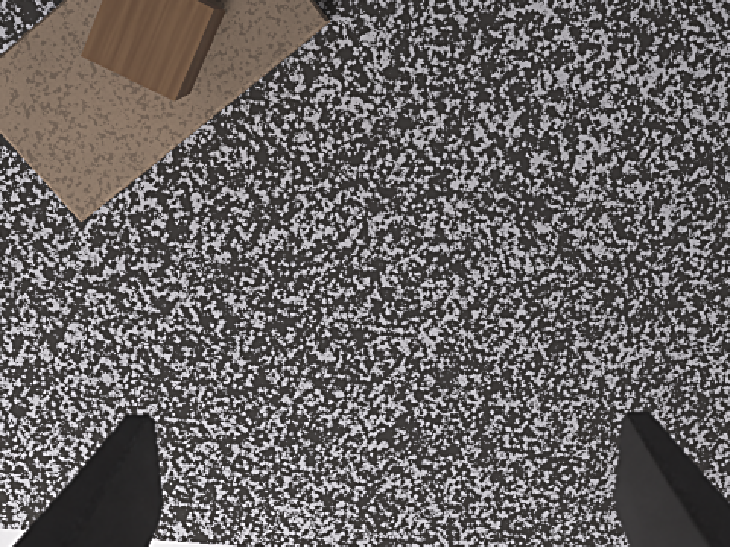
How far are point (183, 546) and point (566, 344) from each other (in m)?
0.17

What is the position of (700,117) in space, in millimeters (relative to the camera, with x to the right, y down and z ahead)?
(116, -54, 303)

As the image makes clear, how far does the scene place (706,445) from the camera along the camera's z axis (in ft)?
1.11

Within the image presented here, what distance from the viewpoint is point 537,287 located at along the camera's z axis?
31.8cm

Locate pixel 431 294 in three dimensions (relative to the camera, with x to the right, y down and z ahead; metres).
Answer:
(0.024, 0.007, 0.318)

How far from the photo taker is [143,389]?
0.32 m

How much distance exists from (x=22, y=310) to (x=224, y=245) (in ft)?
0.25

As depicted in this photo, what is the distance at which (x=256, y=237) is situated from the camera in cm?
31.0

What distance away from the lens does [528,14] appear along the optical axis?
0.959ft

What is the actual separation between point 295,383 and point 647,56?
169mm

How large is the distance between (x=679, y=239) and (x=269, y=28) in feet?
0.57

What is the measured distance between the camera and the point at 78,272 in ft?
1.02

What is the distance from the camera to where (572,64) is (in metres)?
0.30

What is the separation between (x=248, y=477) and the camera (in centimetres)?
33.5
